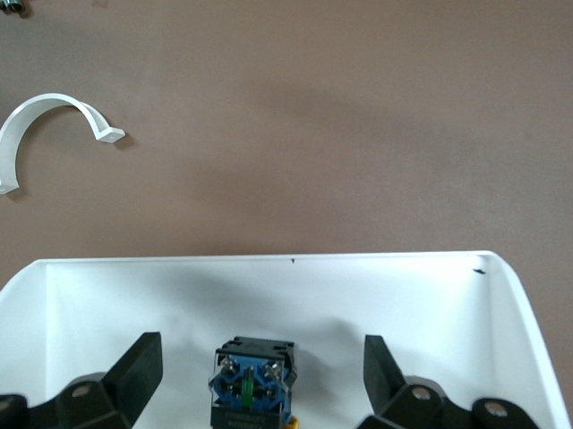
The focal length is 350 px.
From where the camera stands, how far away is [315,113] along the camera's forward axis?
396 millimetres

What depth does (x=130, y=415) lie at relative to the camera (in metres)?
0.120

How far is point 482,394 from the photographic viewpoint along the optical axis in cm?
16.4

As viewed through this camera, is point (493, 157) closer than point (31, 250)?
Yes

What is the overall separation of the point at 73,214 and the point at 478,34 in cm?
52.7

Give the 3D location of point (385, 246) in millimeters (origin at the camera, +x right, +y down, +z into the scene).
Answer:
(105, 33, 377)

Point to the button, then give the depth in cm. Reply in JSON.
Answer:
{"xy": [253, 385], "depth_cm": 15.9}

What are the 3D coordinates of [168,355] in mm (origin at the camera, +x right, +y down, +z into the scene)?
(-71, 82, 203)

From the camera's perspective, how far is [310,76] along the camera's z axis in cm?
39.9

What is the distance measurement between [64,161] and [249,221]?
26.7 cm

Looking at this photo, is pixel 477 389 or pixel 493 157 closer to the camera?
pixel 477 389

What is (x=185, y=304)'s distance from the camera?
198mm

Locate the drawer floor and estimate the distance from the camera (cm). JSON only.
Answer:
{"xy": [431, 303], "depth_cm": 17.3}

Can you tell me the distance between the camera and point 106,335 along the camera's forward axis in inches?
8.23

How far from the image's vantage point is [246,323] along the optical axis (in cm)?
19.3

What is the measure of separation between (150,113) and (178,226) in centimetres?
14.7

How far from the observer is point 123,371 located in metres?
0.118

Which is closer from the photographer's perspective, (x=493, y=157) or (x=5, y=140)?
(x=493, y=157)

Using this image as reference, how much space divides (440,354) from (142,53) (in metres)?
0.466
